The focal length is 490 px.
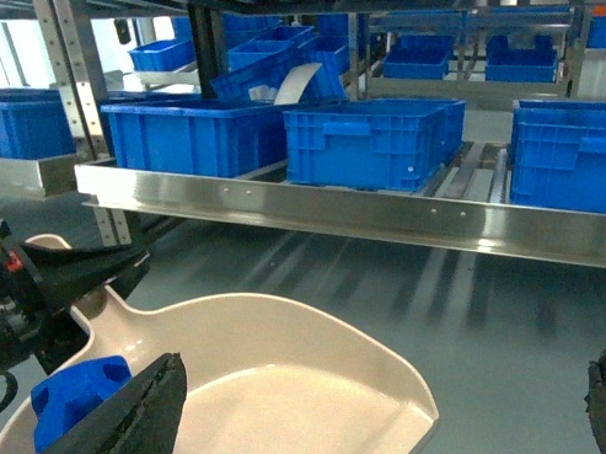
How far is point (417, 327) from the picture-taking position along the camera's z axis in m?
1.19

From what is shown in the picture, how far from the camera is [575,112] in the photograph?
1211 mm

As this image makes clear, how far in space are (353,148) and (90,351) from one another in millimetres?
882

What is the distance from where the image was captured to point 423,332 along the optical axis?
1166 millimetres

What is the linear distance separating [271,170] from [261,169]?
0.03 metres

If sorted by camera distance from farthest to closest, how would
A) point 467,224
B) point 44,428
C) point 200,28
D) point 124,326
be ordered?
point 200,28 > point 467,224 > point 124,326 > point 44,428

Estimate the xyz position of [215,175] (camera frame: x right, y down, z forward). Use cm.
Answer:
(-20.4, -12.0, 118.8)

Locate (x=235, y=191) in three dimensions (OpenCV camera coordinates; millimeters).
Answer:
(-153, -79, 1144)

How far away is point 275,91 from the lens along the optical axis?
1.62 metres

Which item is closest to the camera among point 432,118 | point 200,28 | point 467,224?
point 467,224

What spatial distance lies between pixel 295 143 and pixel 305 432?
0.93 metres

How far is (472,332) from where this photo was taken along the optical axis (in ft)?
3.76

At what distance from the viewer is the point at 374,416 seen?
299 millimetres

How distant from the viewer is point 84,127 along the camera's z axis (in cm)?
144.6

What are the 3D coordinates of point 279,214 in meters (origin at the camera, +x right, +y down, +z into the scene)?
(-0.051, -0.026, 1.118)

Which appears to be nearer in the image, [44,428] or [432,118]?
[44,428]

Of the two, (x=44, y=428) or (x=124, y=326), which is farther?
(x=124, y=326)

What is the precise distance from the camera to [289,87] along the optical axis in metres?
1.50

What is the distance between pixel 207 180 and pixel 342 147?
0.32 metres

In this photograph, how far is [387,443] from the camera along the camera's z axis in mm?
280

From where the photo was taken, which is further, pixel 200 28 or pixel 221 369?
pixel 200 28

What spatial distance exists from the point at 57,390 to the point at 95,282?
113mm

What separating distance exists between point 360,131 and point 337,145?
73 millimetres
